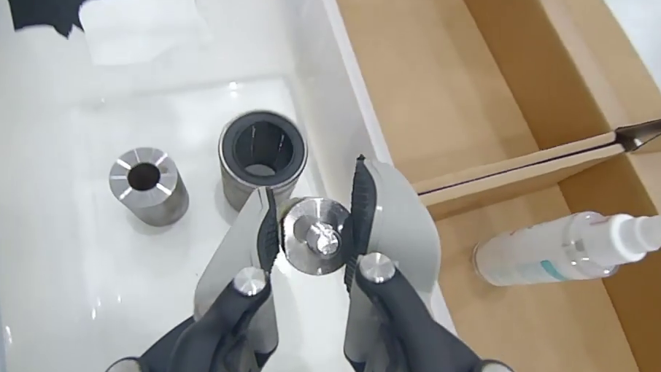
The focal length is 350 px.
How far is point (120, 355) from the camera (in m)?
0.215
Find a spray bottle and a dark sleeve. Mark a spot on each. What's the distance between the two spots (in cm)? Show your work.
Spray bottle: at (572, 249), depth ≈ 19.6 cm
Dark sleeve: at (260, 163), depth ≈ 24.1 cm
Gap in the image plane ≈ 19.7 cm
Depth gap = 24.1 − 19.6 = 4.5 cm
Straight-line distance = √(gap in the image plane² + depth gap²) = √(19.7² + 4.5²) = 20.2 cm
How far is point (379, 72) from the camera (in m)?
0.323
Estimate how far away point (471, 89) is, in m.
0.341
